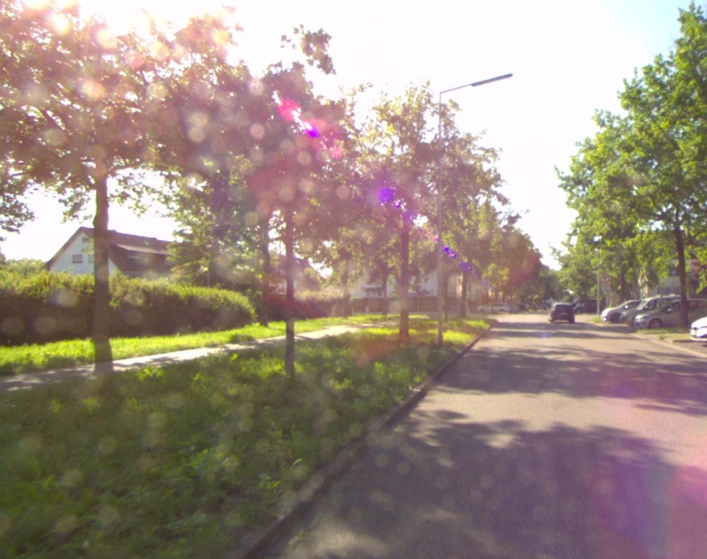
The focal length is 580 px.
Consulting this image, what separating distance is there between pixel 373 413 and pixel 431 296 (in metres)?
60.7

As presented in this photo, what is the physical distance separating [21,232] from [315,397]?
9527mm

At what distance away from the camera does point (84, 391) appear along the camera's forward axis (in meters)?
10.2

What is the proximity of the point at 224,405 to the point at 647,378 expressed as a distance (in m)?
8.14

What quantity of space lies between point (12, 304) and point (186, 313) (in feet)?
24.1

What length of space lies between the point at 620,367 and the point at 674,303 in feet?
52.5

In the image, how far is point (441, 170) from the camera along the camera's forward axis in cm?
1865

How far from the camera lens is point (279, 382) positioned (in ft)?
34.8

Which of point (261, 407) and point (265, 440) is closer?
point (265, 440)

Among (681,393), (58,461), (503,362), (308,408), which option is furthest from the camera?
(503,362)

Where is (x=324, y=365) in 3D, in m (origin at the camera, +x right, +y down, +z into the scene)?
(-0.44, 1.93, 13.65)

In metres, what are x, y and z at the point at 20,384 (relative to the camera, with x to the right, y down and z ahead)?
(-5.57, 1.90, 12.25)

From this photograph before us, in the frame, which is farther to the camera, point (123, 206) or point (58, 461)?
point (123, 206)

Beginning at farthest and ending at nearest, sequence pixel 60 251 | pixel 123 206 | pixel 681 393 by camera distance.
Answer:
pixel 60 251
pixel 123 206
pixel 681 393

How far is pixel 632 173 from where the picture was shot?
18.8 m

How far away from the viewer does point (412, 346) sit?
19094 millimetres

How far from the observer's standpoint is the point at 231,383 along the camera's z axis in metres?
10.8

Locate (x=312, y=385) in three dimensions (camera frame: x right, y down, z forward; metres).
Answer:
(-0.54, 1.77, 10.15)

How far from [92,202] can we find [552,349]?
14.5 m

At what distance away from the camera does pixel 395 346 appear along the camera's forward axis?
1871cm

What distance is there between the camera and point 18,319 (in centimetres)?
2107

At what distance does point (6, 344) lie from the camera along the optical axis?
20.6m

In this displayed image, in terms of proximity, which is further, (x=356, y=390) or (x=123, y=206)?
(x=123, y=206)
